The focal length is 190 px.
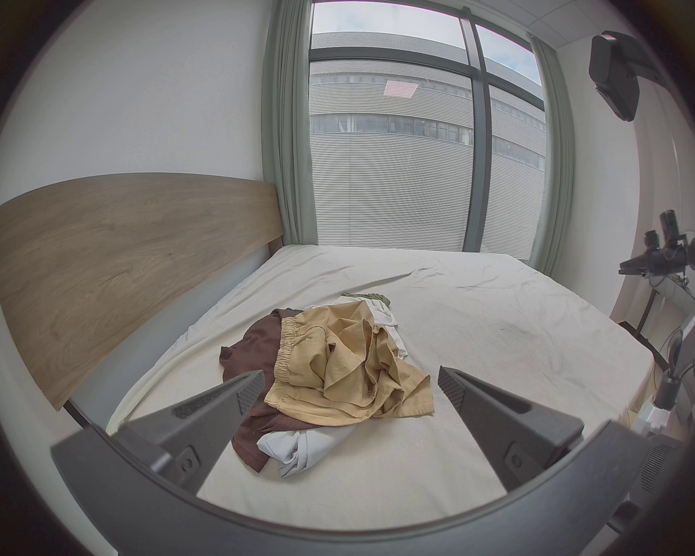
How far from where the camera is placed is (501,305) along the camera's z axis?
2.053ft

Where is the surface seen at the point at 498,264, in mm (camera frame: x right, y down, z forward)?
(1076, -98, 1105)

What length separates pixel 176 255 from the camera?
1.496 ft

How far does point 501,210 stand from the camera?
1.310m

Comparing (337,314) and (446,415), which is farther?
(337,314)

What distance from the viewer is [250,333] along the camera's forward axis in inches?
16.21

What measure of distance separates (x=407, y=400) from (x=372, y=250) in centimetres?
109.2

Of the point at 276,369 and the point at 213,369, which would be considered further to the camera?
the point at 213,369

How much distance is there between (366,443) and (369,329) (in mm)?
211

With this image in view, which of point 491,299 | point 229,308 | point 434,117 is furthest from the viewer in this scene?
point 434,117

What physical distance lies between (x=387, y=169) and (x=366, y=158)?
190 millimetres

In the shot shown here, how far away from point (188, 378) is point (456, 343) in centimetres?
69.3

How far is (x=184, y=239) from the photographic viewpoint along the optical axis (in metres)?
0.488

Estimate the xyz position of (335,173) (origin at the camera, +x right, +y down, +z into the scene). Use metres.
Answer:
(-0.097, -0.821, 1.339)

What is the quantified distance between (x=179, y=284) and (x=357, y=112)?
159.8 cm

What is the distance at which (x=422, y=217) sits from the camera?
146.3cm

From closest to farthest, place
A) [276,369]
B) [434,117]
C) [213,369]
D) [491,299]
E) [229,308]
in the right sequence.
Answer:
[276,369], [213,369], [229,308], [491,299], [434,117]

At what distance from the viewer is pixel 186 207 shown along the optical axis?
0.489 m

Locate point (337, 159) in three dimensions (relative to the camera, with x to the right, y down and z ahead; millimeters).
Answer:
(-82, -926, 1299)

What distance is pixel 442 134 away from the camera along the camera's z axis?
3.907 feet

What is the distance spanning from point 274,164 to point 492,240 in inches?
75.50

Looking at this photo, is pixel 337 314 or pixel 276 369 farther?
pixel 337 314

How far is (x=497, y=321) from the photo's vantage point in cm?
53.3
